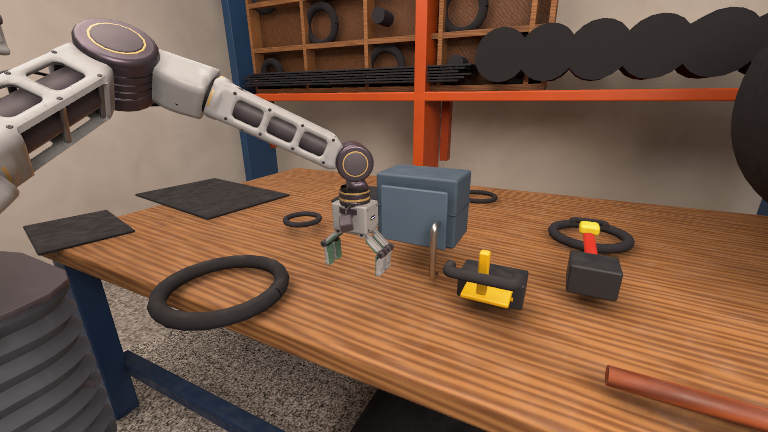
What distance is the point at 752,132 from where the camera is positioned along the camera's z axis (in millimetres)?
1066

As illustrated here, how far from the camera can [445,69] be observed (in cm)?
223.3

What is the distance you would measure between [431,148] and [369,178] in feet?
2.45

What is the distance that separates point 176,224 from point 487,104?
2.37 meters

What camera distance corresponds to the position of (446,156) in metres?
2.67

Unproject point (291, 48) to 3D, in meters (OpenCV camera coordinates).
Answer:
(-0.735, -1.330, 2.775)

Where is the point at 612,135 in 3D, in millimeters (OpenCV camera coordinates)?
(1627, -573, 2487)

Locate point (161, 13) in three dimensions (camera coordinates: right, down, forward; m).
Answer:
(-1.892, -1.722, 2.971)

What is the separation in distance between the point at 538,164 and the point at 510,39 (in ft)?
3.54

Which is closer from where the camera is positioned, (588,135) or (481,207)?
(481,207)

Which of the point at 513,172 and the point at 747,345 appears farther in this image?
the point at 513,172

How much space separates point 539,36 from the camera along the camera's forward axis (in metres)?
1.96

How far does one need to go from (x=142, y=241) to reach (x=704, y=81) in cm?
314.2

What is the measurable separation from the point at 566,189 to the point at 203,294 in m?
2.67

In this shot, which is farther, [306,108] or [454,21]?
[306,108]

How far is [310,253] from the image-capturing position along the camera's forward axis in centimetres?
108.1

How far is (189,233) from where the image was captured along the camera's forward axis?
1.25m

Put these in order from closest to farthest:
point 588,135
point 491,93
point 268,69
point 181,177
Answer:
point 491,93 → point 588,135 → point 268,69 → point 181,177

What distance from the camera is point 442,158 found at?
2684mm

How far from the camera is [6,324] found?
473mm

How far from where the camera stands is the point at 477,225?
130.0 centimetres

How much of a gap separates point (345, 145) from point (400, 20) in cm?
217.1

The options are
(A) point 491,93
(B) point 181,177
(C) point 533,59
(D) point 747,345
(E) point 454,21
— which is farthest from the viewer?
(B) point 181,177
